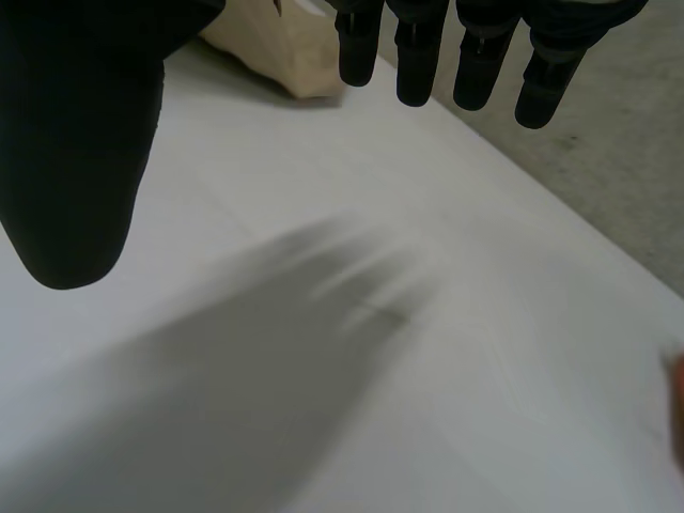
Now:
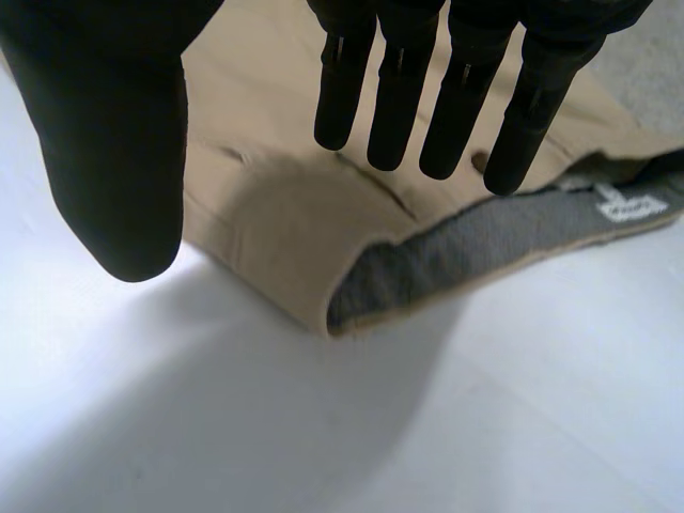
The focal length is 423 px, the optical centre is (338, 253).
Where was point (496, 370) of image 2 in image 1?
[459, 441]
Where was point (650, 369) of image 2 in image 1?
[580, 457]
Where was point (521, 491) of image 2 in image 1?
out of view
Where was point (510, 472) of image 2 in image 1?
out of view
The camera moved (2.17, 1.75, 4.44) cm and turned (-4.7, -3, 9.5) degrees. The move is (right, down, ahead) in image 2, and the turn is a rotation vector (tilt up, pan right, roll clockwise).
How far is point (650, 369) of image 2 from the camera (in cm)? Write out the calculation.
Same point in image 1: (580, 457)
Lens distortion: small
Without the rotation = (580, 457) rotated by (4.7, 3, -9.5) degrees = (630, 378)
Shift in x = 630 − 650 = -20 px
Pixels from centre = 630 − 338 = 292 px
Depth = (focal length × move right − pixels from centre × move ahead) / shift = (423 × 2.17 − 292 × 4.44) / (-20) = (917.91 − 1296.48) / (-20) = -378.57 / (-20) = 18.9 cm
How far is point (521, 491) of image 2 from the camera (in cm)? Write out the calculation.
Same point in image 1: out of view, so can't triangulate
Depth by eye ≈ 13.5 cm
